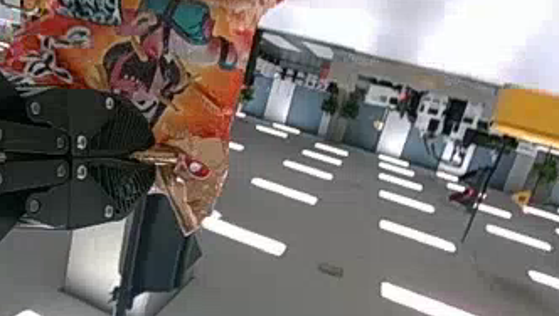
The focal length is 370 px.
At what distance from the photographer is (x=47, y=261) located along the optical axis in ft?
9.596

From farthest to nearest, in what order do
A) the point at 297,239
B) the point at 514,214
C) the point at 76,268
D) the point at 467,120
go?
1. the point at 514,214
2. the point at 467,120
3. the point at 297,239
4. the point at 76,268

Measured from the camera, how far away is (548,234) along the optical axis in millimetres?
8624

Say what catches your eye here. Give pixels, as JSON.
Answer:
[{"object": "orange bag", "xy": [184, 56]}]

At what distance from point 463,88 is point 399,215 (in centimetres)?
256.3

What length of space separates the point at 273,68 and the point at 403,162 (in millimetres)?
5725

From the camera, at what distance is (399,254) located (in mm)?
5132

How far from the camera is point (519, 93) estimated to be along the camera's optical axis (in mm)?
3116

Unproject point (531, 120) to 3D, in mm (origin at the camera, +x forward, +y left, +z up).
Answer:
(3076, -2087, 315)

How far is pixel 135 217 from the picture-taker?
60.29 inches

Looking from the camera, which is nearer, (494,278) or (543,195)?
(494,278)

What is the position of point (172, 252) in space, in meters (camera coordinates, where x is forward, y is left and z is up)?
(1.652, 0.488, -0.434)

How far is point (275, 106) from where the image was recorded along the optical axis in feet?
46.401

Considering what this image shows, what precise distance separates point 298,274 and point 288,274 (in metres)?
0.124

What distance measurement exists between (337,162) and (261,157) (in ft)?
9.395

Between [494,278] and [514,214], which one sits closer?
[494,278]

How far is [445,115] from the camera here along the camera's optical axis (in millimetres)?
8435

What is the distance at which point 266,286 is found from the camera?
3.483m
